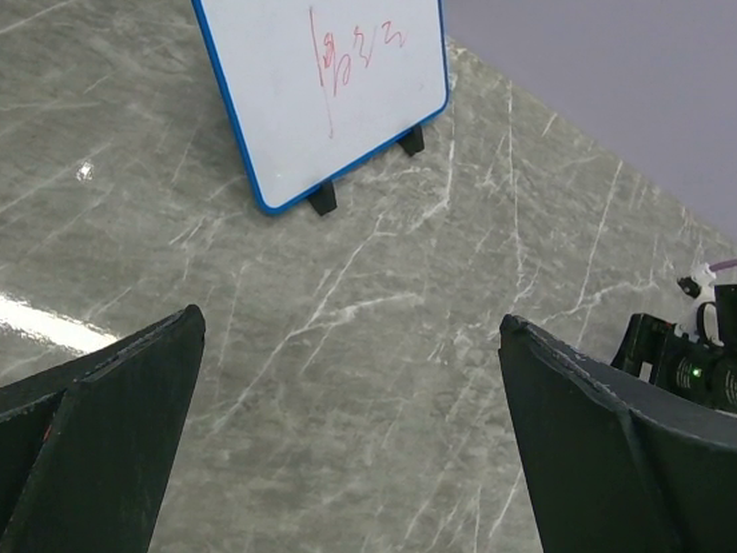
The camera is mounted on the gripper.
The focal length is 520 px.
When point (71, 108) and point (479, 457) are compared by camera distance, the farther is point (479, 457).
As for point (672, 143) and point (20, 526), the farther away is point (672, 143).
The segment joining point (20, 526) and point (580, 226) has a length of 0.759 metres.
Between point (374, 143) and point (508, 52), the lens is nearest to point (374, 143).
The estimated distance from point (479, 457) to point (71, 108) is 0.508 metres.
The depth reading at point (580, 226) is 0.739 metres.
